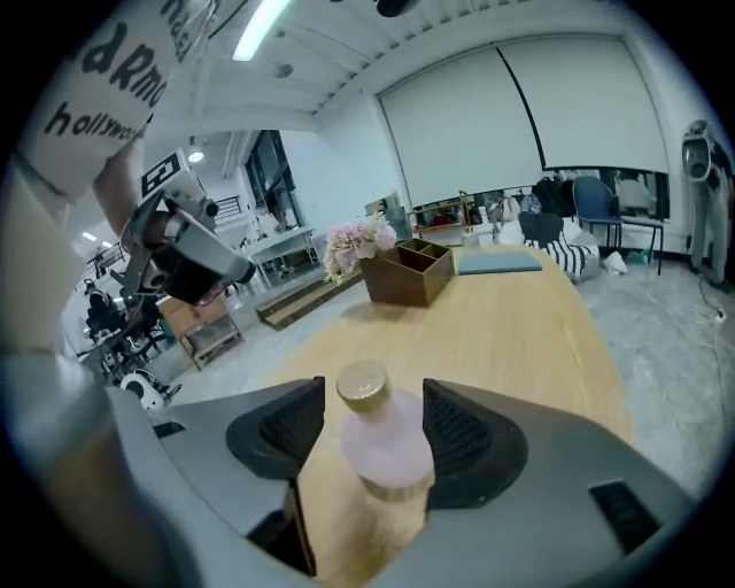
Prompt: How far from the camera would you say the spot at (312, 146) is, in m? Roughly is fine. Number only.
Response: 2.6

Prompt: nearer the camera? the spot at (286, 247) or the spot at (378, 208)
Response: spot at (378, 208)

Prompt: Which would the camera see as farther away: the spot at (318, 167) or the spot at (337, 442)?
Response: spot at (318, 167)

Prompt: From the viewpoint of this shot, is the spot at (310, 208) under 1.8m away? Answer yes or no.
Response: No

